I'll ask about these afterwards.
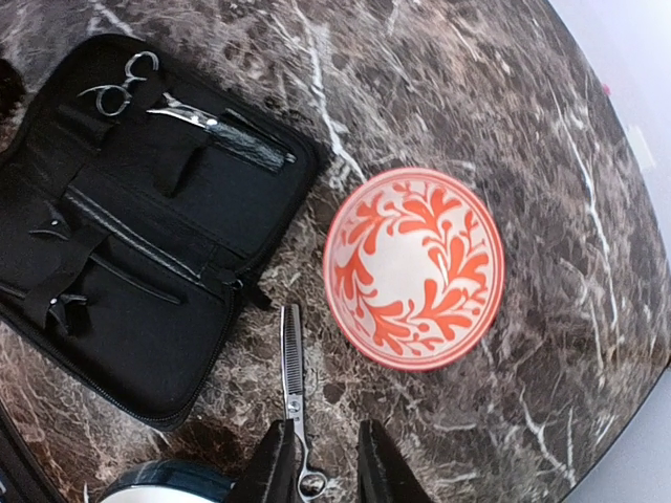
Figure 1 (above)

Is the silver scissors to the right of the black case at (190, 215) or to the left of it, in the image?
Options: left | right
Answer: right
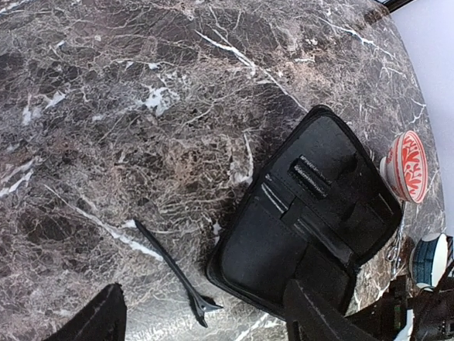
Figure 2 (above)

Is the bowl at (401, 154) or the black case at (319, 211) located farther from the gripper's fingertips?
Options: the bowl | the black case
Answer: the bowl
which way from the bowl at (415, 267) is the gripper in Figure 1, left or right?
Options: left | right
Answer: left
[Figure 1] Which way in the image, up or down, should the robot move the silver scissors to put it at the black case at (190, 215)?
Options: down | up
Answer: up
